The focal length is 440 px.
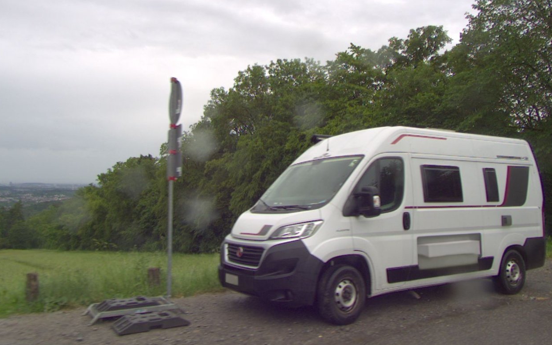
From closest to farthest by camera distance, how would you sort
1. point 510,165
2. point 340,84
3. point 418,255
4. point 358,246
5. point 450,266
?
point 358,246, point 418,255, point 450,266, point 510,165, point 340,84

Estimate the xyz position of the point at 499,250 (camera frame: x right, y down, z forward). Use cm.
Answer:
(340, 114, 687)

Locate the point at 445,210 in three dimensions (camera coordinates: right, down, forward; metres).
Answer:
(2.35, 0.51, 6.25)

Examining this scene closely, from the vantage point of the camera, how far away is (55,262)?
42.3 meters

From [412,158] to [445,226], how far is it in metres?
1.06

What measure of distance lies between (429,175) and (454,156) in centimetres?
43

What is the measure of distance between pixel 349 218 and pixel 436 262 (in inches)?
63.6

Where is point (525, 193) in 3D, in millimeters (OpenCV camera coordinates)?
(4069, 336, 7409)

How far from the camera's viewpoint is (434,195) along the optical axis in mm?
6137

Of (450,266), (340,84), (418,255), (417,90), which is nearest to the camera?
(418,255)

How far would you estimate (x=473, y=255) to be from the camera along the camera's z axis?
6.65m

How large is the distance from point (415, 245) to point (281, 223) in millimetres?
1876

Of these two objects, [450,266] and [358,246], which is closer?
[358,246]

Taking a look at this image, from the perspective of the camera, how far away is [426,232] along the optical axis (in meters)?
5.99

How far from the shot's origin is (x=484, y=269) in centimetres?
678

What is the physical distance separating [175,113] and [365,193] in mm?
2732

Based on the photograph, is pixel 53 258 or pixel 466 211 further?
pixel 53 258

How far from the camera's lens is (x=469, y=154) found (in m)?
6.73

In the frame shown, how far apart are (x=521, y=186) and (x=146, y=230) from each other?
76918 millimetres

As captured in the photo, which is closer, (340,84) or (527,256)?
(527,256)

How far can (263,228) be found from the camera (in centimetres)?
522

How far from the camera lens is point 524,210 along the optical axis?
288 inches

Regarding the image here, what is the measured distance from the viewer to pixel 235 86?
57146mm
